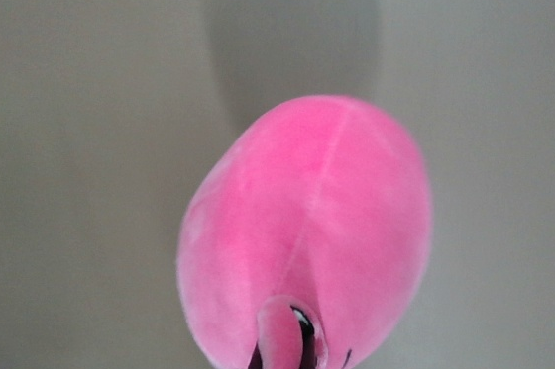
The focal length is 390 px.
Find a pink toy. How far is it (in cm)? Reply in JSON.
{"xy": [308, 219], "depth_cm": 17.6}
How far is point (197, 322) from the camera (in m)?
0.181
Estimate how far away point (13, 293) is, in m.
0.559
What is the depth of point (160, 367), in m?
0.596
